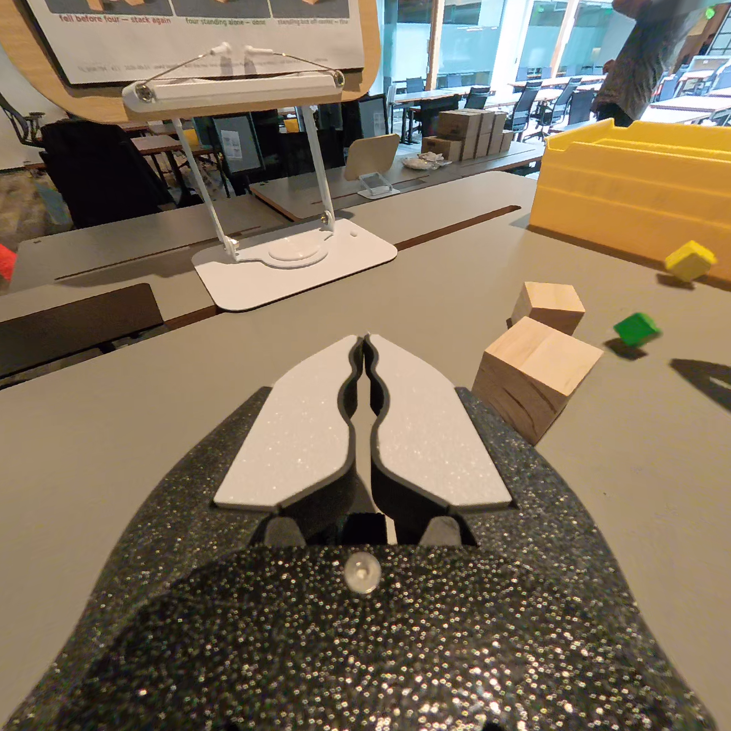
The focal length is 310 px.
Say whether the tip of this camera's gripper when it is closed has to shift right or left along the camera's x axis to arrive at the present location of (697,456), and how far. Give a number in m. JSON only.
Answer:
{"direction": "right", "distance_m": 0.205}

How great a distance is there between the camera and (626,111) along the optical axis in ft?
5.520

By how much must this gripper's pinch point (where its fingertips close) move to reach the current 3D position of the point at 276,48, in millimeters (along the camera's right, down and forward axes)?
(-88, -303, 158)

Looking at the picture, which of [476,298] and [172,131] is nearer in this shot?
[476,298]

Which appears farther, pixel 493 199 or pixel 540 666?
pixel 493 199

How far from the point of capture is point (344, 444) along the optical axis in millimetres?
78

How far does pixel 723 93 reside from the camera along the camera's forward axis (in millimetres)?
4232

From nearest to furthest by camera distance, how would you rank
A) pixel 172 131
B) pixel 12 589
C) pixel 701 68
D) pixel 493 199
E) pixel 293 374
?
pixel 293 374 < pixel 12 589 < pixel 493 199 < pixel 172 131 < pixel 701 68

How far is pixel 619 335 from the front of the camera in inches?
10.22

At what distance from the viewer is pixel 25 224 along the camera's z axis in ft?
12.030

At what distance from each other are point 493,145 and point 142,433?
3.079 metres

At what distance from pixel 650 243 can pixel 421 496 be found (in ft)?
1.525

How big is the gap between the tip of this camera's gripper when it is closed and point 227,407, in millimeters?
134

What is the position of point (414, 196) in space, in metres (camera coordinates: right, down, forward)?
(0.087, -0.301, 0.548)

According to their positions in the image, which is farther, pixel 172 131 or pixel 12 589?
pixel 172 131

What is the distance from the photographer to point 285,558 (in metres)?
0.052

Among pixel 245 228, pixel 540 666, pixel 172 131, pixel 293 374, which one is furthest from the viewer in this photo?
pixel 172 131

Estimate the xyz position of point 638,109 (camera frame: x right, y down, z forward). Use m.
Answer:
(1.508, -1.413, 1.695)

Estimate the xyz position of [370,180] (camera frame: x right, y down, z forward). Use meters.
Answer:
(0.032, -1.149, 1.907)

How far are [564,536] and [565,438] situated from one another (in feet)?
0.551

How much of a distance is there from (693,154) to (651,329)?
1.275ft

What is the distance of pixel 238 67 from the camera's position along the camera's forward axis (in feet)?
0.964

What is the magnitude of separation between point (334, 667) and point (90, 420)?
260 millimetres

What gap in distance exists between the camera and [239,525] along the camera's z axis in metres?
0.060

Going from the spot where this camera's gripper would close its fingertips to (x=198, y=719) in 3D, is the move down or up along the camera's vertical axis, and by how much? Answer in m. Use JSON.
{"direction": "down", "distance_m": 0.052}

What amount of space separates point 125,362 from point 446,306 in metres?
0.293

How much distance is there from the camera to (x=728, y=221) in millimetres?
303
